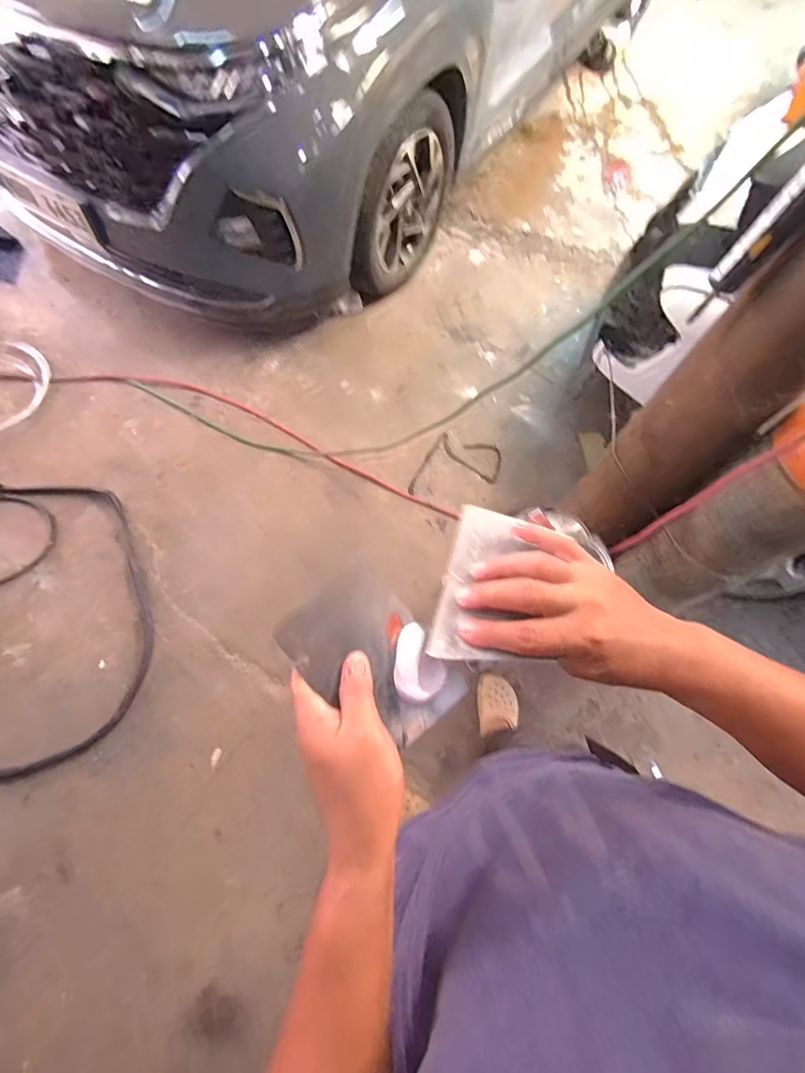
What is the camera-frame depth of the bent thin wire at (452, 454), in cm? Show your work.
Edge pixels: (409, 480), (500, 471)
Actual size across the view ≈ 34.2 cm
Size in the image = √((500 - 409)² + (480 - 471)²) = 91 px
Focal length ≈ 470 px
Depth = focal length × actual size / size in the image = 470 × 34.2 / 91 = 176.6 cm
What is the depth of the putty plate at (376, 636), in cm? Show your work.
Edge pixels: (312, 598), (428, 730)
Actual size across the view ≈ 13.4 cm
Size in the image = √((428 - 312)² + (730 - 598)²) = 176 px
Depth = focal length × actual size / size in the image = 470 × 13.4 / 176 = 35.8 cm
